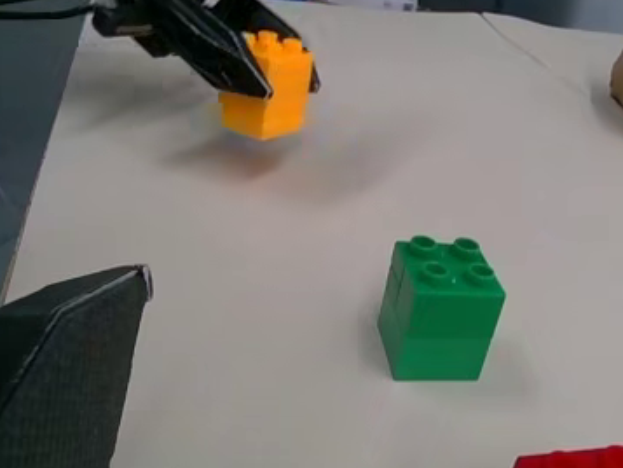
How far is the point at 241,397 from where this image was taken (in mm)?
215

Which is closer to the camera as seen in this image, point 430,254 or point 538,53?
point 430,254

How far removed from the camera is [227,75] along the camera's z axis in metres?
0.319

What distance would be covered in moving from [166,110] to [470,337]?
0.252m

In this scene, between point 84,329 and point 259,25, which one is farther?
point 259,25

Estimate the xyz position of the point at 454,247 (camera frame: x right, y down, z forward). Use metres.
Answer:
(0.048, 0.004, 0.231)

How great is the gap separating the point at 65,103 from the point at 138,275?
325 mm

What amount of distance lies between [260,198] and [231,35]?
7.5 centimetres

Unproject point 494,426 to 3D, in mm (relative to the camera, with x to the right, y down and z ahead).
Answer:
(58, 61, 215)

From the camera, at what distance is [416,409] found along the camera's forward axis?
218 mm

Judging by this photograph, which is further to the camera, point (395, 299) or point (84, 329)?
point (395, 299)

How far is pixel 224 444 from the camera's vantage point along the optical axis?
197 millimetres

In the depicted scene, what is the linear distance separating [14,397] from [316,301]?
0.664ft

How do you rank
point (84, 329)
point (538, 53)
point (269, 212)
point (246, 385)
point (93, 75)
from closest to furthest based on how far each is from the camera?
point (84, 329)
point (246, 385)
point (269, 212)
point (93, 75)
point (538, 53)

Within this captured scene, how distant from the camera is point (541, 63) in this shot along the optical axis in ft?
2.059

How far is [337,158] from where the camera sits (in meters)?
0.380

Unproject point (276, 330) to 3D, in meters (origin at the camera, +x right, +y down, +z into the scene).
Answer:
(-0.012, 0.034, 0.246)

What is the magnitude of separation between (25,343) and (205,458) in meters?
0.133

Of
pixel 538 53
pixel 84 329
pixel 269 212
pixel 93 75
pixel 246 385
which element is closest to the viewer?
pixel 84 329

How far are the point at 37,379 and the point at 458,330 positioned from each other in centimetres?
17.0

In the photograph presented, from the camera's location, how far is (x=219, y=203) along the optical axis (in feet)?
1.050

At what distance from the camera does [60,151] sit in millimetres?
345

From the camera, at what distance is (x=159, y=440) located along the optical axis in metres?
0.196
